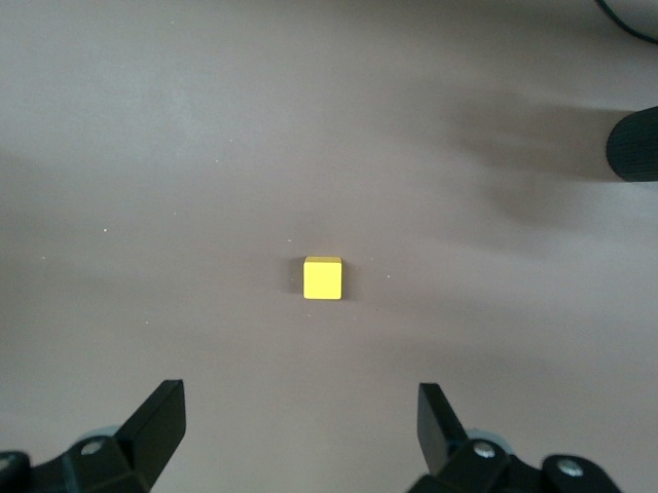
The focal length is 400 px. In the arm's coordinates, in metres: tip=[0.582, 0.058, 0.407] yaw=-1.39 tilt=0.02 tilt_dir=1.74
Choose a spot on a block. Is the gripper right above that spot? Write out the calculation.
Block: pixel (322, 277)
Going straight down, the gripper lands at: (325, 261)
Error right in the image ≈ -0.006 m
Error up in the image ≈ -0.020 m
Image right, in the arm's axes = (cos(yaw), sin(yaw)) = (cos(-1.39), sin(-1.39)) = (0.180, -0.984)
Image up, in the arm's axes = (-sin(yaw), cos(yaw)) = (0.984, 0.180)
Move = error right * image right + error up * image up = -0.006 * (0.180, -0.984) + (-0.020) * (0.984, 0.180) = (-0.021, 0.002) m
New position = tip + move = (0.582, 0.058) + (-0.021, 0.002) = (0.561, 0.060) m
Length of the move = sqrt((-0.021)^2 + 0.002^2) = 0.021 m
Lined up (within 0.02 m)? 0.021 >= 0.02, so no
